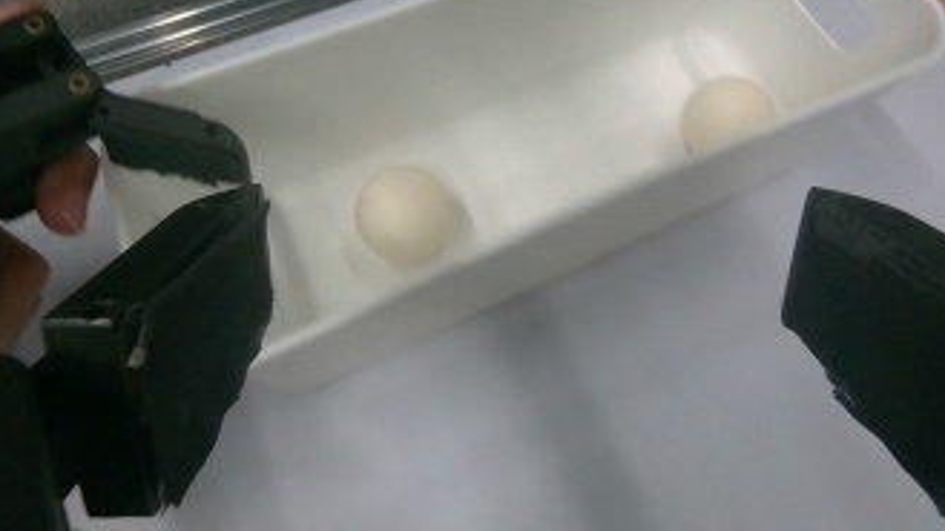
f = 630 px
1. The white ball seen at [403, 205]: how wide? [centimeters]
Around 4.3 centimetres.
2. So how far away from us is the white ball seen at [403, 205] in this picture? [centimeters]
Around 25.9 centimetres.
